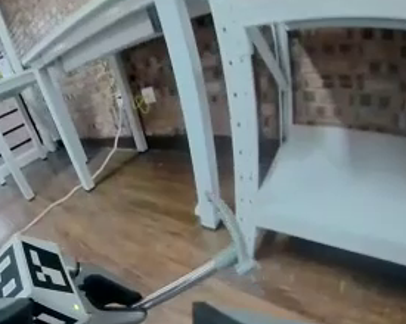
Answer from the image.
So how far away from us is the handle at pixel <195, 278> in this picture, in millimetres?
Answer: 237 millimetres.
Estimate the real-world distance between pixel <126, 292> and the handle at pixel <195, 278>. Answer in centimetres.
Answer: 9.6 centimetres.
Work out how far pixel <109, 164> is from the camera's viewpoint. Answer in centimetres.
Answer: 139.0 centimetres.
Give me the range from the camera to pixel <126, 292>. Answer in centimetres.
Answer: 24.5 centimetres.
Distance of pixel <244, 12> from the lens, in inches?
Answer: 14.9 inches.
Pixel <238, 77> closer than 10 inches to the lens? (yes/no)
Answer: No.
